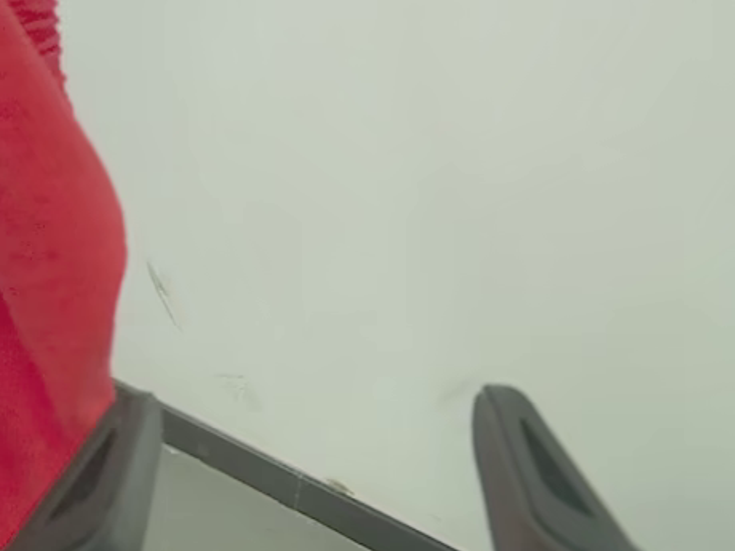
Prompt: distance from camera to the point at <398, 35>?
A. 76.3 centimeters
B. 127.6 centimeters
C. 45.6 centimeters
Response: C

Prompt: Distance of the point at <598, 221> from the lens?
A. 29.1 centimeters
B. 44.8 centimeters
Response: B

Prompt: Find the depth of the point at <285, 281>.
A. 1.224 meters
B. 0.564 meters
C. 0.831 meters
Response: B

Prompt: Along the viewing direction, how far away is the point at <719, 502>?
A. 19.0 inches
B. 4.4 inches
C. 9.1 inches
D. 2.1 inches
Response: A

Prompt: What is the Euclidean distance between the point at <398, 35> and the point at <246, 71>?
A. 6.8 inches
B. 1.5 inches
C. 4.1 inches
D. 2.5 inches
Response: C

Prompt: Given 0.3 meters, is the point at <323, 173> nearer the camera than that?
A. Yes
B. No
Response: B

